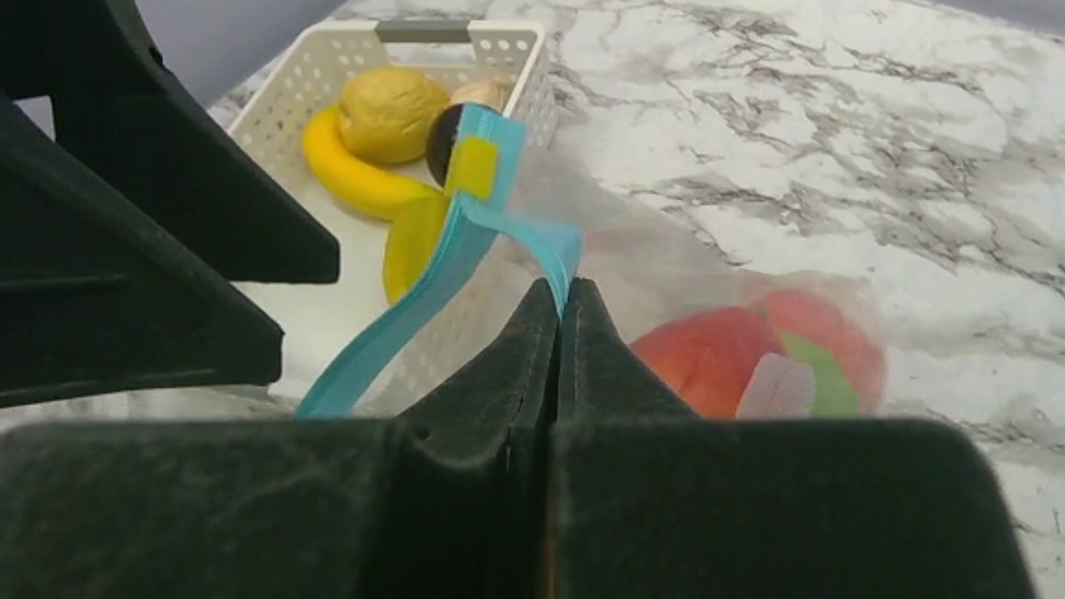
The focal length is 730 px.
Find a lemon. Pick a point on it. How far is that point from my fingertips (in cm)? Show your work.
Where the fingertips would meet: at (566, 298), depth: about 14.9 cm
Lemon: at (389, 106), depth: about 52.4 cm
Forward = object depth - fingertip depth = 52.4 - 14.9 = 37.5 cm
Right of the fingertips: about -14.4 cm
Down from the fingertips: about -8.9 cm
Straight-line distance = sqrt(forward^2 + right^2 + down^2) = sqrt(37.5^2 + (-14.4)^2 + (-8.9)^2) = 41.1 cm
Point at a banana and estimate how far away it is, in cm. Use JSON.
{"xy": [376, 193], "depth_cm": 51.4}
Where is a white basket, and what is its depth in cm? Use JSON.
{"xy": [318, 317], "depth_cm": 49.2}
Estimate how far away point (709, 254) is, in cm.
46.5
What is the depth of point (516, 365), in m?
0.10
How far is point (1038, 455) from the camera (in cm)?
35.3
